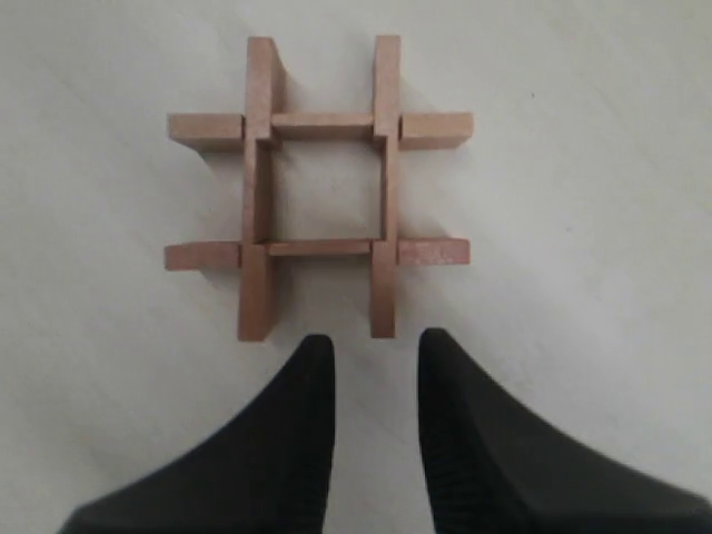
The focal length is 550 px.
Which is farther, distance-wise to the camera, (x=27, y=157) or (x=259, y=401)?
(x=27, y=157)

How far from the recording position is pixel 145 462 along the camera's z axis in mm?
160

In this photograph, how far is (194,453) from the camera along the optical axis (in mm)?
71

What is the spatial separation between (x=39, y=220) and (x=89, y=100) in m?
0.04

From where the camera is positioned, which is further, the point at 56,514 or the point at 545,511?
the point at 56,514

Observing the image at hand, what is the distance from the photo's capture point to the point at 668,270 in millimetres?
164

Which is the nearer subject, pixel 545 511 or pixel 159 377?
pixel 545 511

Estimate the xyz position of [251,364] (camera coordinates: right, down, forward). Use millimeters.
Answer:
(-30, 35, 161)

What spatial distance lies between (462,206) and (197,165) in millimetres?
79

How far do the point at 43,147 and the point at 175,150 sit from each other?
3.7 centimetres

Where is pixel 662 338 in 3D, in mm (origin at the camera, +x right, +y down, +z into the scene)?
(91, 28, 165)

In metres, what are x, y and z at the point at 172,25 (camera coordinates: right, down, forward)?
(-0.053, -0.063, 0.160)

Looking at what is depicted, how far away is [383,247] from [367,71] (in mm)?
57

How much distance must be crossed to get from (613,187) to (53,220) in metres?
0.16

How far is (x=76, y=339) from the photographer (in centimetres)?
16.0

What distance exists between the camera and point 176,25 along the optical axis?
0.16 meters

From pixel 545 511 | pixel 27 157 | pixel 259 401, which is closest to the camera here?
pixel 545 511

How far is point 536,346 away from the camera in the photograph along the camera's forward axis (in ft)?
0.54

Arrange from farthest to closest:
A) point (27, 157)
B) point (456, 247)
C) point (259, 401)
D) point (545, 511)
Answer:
point (27, 157) → point (456, 247) → point (259, 401) → point (545, 511)

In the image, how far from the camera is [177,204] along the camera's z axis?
0.525ft

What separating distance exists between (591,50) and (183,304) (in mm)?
141

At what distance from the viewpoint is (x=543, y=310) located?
0.16 metres

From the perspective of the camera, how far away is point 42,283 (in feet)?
0.52
